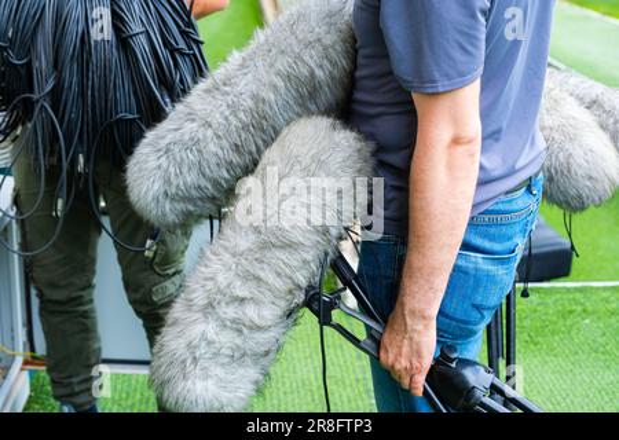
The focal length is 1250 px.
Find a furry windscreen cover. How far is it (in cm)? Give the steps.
Location: (259, 271)
Endpoints: (179, 409), (341, 125)
Span in the image = √((341 − 179)² + (409 − 125)²) = 327 px
Real span ≈ 56.9 cm
Depth = focal length × real span / span in the image = 1250 × 56.9 / 327 = 217.5 cm
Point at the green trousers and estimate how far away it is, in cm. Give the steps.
Location: (79, 272)
Endpoints: (95, 399), (101, 162)
Span in the image = √((101 − 95)² + (399 − 162)²) = 237 px
Real span ≈ 59.2 cm
Depth = focal length × real span / span in the image = 1250 × 59.2 / 237 = 312.2 cm
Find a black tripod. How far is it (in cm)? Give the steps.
Location: (443, 371)
Endpoints: (314, 286), (539, 410)
Span in the image = √((539 − 314)² + (410 − 286)²) = 257 px
Real span ≈ 47.8 cm
Depth = focal length × real span / span in the image = 1250 × 47.8 / 257 = 232.5 cm
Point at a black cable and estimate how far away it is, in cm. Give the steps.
Location: (322, 337)
Endpoints: (325, 256), (328, 411)
Span in the image = √((328 − 325)² + (411 − 256)²) = 155 px
Real span ≈ 29.7 cm
Depth = focal length × real span / span in the image = 1250 × 29.7 / 155 = 239.5 cm
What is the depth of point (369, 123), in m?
2.282
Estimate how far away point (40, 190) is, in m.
2.943
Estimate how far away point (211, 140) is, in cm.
226.0
